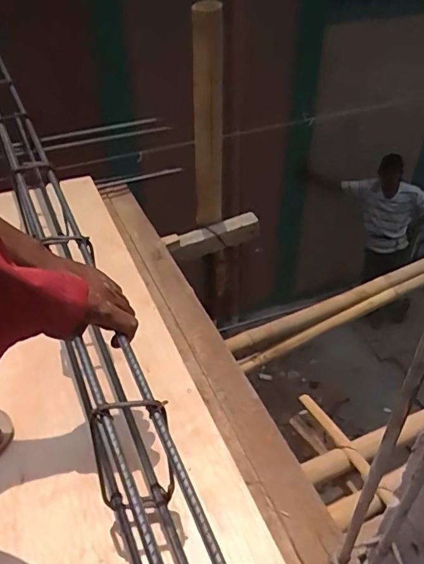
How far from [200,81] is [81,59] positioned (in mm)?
544

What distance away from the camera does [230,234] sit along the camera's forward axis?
1153 mm

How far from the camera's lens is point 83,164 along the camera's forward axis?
1.305m

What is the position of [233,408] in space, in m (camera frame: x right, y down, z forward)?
(0.030, 0.183, 0.698)

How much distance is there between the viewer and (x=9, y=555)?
49.1cm

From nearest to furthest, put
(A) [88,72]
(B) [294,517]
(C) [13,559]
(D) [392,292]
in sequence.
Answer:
(C) [13,559]
(B) [294,517]
(A) [88,72]
(D) [392,292]

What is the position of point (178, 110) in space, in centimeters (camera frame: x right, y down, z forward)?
(-7.4, -37.5, 106.8)

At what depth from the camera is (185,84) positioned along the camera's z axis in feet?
3.335

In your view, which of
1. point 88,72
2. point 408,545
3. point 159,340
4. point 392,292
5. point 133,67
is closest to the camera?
point 408,545

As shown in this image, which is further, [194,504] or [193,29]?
[193,29]

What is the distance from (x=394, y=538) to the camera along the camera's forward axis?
0.430 metres

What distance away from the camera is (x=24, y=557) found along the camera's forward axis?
49.1 cm

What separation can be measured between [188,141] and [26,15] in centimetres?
82.1

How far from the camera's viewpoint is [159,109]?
3.715 feet

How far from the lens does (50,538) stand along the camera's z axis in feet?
1.654

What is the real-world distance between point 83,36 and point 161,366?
1.101 meters

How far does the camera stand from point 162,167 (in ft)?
3.936

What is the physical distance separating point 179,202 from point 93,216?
269 mm

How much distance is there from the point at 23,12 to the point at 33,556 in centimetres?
153.5

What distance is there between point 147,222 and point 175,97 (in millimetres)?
278

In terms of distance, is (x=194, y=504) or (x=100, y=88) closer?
(x=194, y=504)

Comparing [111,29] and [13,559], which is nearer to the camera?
[13,559]

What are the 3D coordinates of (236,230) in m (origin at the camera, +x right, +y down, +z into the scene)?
(0.058, -0.121, 1.138)
